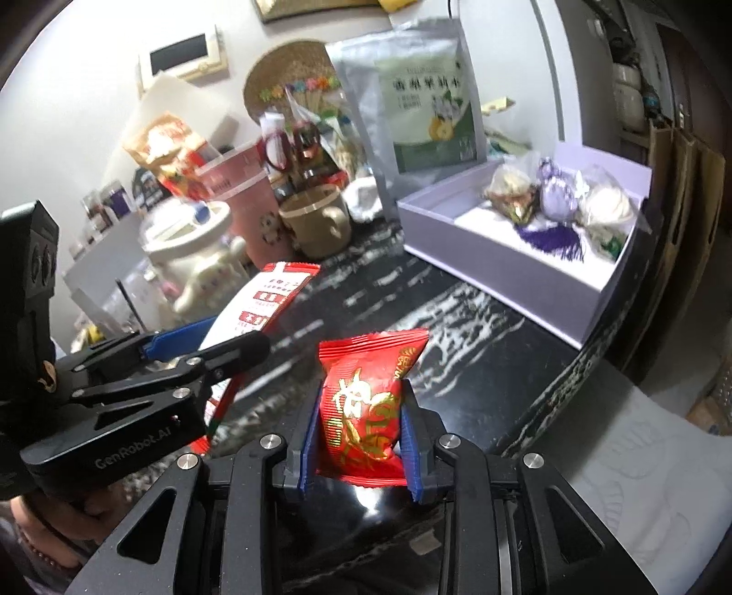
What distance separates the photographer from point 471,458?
68 mm

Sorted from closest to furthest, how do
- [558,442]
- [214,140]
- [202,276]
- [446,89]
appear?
[558,442]
[202,276]
[446,89]
[214,140]

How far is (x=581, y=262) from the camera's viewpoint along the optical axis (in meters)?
0.219

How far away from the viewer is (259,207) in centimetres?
31.5

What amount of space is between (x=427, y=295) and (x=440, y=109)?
0.825ft

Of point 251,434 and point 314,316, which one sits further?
point 314,316

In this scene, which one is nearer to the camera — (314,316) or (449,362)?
(449,362)

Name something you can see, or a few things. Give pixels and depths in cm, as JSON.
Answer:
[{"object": "small red pouch", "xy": [362, 403], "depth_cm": 9.5}]

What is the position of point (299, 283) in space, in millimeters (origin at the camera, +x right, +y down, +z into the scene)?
(-37, -18, 170)

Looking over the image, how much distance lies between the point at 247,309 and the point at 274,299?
0.062 feet

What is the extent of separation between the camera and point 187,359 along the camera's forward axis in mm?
106

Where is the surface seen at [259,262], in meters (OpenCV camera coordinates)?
(-0.137, -0.069, 0.364)

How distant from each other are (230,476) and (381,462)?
0.166 ft

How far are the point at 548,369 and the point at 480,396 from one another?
0.186 ft

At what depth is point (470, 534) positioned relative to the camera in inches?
1.68

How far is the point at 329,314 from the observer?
0.282m

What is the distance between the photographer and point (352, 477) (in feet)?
0.304

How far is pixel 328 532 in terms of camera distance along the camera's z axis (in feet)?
0.440
